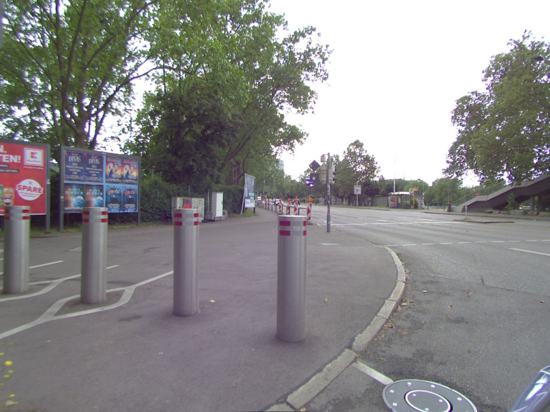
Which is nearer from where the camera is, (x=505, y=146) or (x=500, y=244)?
(x=500, y=244)

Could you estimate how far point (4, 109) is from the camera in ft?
93.9

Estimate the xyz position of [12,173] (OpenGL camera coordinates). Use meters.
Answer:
(-9.81, 1.18, -12.79)

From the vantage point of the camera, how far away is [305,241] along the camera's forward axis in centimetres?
1169

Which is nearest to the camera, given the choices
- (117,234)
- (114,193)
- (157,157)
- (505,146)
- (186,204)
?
(117,234)

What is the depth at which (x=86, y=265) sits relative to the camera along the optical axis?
287 inches

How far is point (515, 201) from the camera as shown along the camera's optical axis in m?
36.5

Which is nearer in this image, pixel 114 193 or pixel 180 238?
pixel 180 238

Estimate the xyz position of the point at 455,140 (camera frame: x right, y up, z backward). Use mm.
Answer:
(25387, 8908, -47697)

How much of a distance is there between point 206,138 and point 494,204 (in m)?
35.5

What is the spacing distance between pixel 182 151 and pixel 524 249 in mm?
18824

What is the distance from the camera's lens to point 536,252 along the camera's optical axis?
363 inches

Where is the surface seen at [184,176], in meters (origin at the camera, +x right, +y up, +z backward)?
(-5.98, 1.85, -22.48)

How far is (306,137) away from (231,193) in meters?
15.1

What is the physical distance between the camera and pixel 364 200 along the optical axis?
76.7 metres

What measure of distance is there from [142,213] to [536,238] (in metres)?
18.1

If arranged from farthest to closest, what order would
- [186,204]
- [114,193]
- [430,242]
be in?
[186,204], [114,193], [430,242]

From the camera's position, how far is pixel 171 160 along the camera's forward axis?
21.4 metres

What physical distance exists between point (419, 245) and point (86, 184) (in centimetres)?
1384

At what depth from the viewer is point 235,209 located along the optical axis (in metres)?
28.2

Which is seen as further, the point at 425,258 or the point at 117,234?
the point at 117,234

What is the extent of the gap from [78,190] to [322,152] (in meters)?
10.9

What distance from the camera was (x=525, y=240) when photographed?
38.8 feet
